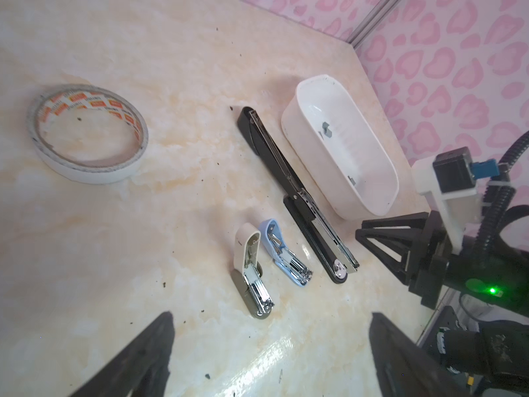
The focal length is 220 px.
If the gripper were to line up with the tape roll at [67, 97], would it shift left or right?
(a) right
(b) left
b
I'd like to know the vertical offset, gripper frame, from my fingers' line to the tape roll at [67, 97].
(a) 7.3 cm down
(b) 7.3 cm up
b
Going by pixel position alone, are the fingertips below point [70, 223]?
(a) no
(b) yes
b
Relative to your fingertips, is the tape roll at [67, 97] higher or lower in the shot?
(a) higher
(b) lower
a
